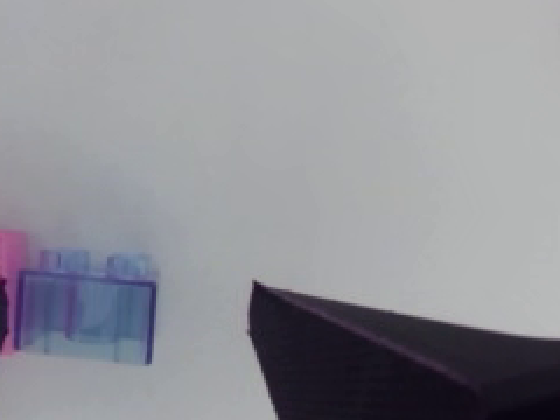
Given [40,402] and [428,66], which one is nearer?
[40,402]

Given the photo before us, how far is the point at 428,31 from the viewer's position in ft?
0.525

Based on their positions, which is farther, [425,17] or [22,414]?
[425,17]

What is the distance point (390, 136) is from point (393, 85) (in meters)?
0.016

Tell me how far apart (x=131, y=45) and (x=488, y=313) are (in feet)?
0.449

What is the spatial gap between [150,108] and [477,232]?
0.348 ft

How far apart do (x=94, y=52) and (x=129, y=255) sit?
0.193ft

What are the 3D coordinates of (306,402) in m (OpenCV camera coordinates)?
(0.006, 0.035, 0.093)

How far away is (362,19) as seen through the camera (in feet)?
0.511

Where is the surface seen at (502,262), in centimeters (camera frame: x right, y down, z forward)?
(7.3, 1.8, 16.1)

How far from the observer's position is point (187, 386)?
0.141m

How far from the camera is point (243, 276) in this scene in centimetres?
14.5

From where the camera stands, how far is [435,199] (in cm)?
15.7

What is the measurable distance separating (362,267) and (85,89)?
0.094m

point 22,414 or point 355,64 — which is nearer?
point 22,414

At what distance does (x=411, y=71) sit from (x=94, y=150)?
9.8 cm

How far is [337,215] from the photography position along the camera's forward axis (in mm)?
151

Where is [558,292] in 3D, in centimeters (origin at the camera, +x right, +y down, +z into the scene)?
(9.9, 3.0, 16.6)

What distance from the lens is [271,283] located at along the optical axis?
0.481 feet

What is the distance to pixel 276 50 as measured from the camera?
0.150 m

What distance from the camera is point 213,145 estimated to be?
0.145 metres
